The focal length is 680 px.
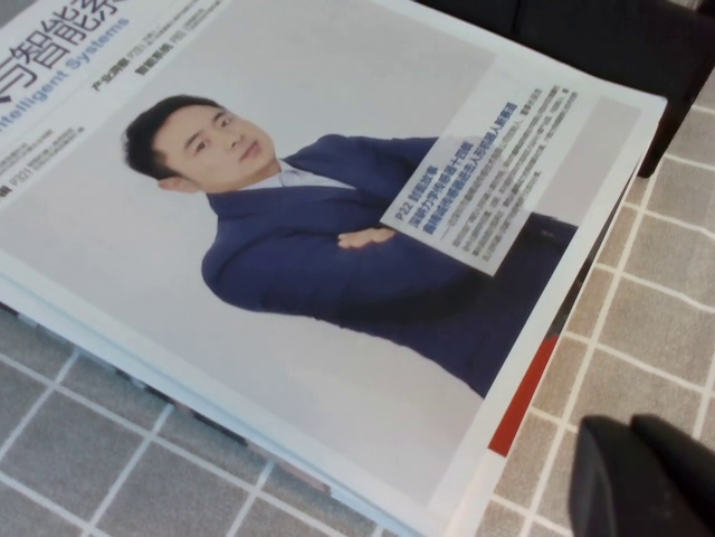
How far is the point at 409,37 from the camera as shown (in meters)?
0.322

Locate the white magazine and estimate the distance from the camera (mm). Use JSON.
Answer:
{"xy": [279, 223], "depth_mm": 274}

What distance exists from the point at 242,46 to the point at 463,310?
0.167 m

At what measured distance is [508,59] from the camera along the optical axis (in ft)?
1.031

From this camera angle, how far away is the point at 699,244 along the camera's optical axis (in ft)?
1.059

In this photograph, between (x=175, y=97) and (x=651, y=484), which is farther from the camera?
(x=175, y=97)

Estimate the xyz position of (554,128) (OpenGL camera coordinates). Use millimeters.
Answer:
(87, 68, -297)

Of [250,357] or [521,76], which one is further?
[521,76]

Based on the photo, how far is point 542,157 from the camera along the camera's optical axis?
0.290 m

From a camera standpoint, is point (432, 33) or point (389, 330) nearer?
point (389, 330)

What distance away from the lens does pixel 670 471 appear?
0.307 feet

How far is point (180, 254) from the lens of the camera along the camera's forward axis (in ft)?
0.874

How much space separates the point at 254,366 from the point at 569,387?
136 millimetres

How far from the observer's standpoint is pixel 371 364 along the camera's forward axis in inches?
9.67

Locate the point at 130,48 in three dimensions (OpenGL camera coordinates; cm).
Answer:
(-10.6, 11.0, -32.1)

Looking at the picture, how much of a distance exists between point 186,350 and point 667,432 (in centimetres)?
17.8

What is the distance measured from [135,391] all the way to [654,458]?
0.756 feet

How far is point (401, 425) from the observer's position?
0.235 m
